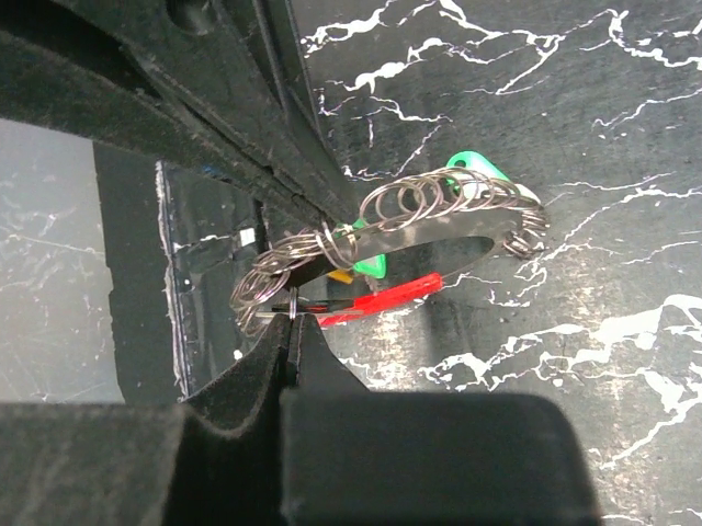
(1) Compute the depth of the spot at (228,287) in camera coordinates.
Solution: 299 mm
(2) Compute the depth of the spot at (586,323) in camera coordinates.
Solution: 240 mm
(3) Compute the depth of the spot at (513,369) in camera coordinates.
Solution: 247 mm
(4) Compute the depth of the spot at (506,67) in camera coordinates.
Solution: 258 mm
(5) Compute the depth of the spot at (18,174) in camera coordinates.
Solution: 357 mm
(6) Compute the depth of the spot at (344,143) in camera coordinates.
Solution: 280 mm
